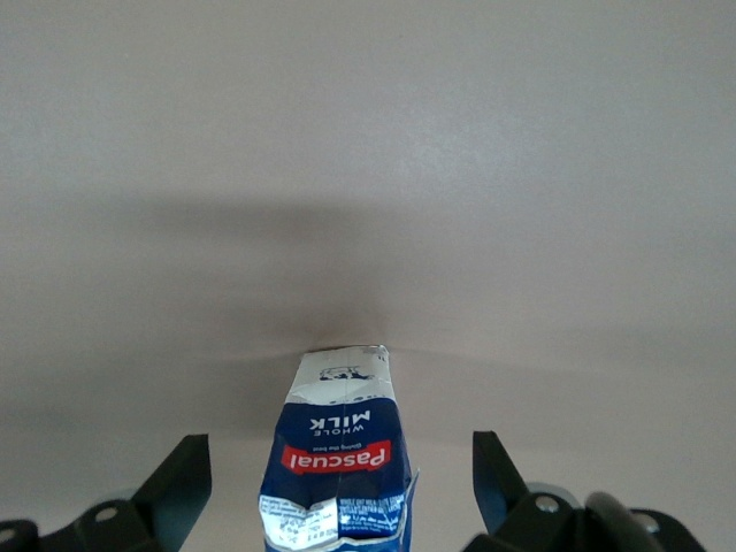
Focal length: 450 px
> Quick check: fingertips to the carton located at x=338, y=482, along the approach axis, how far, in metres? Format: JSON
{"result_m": 0.035}
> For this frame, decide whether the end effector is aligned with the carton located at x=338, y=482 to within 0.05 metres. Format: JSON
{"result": true}
